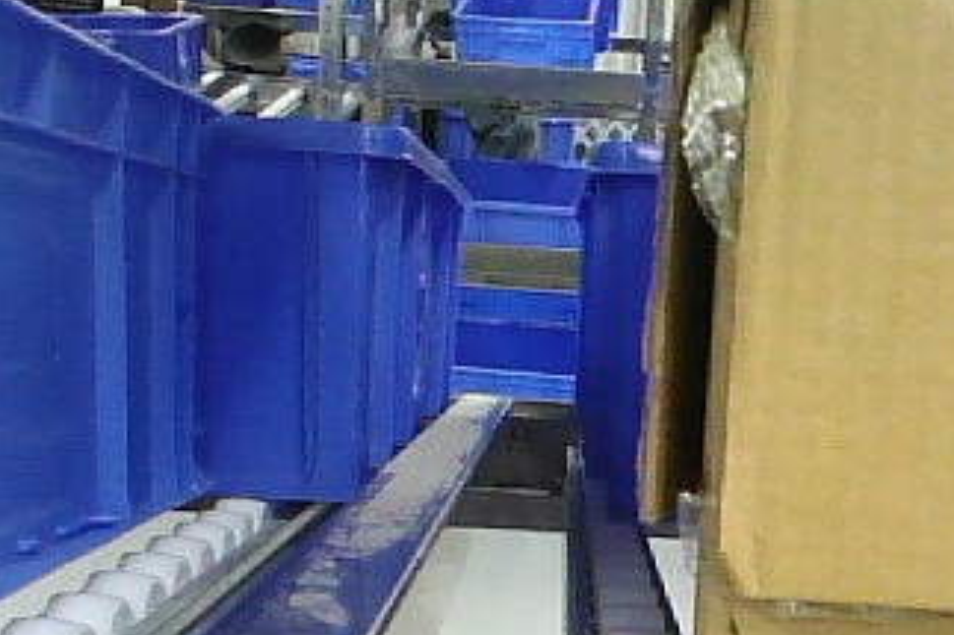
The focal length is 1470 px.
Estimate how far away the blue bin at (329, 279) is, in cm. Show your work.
True size ≈ 16.7 cm
Opposite edges: (323, 496), (335, 121)
Size in the image = √((335 − 323)² + (496 − 121)²) = 375 px
Depth = focal length × true size ÷ size in the image = 1470 × 16.7 ÷ 375 = 65.5 cm
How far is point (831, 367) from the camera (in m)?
0.34
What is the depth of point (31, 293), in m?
0.44
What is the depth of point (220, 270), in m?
0.63
